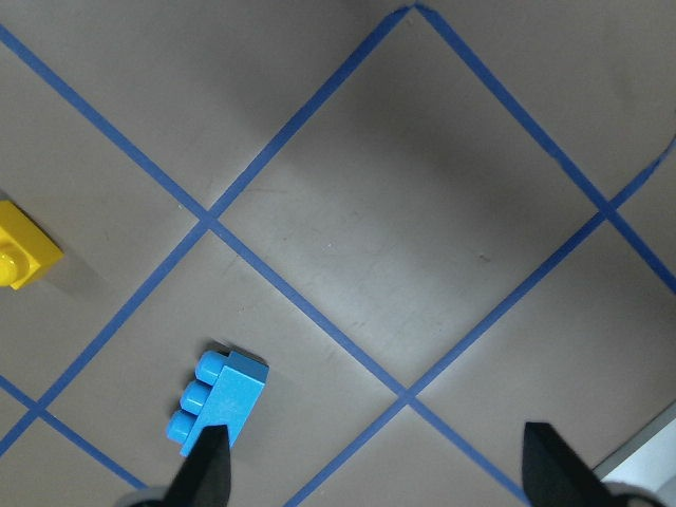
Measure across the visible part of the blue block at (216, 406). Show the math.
Actual size ≈ 5.6 cm
Endpoints: (185, 391), (245, 420)
Apparent size = sqrt((245 - 185)^2 + (420 - 391)^2) = 67 px
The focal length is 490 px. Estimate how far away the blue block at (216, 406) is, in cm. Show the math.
Depth = focal length * actual size / apparent size = 490 * 5.6 / 67 = 41.0 cm
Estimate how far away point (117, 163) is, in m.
0.393
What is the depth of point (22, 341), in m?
0.423
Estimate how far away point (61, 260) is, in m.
0.408
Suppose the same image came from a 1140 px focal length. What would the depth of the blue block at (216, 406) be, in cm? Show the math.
Depth = focal length * actual size / apparent size = 1140 * 5.6 / 67 = 95.3 cm
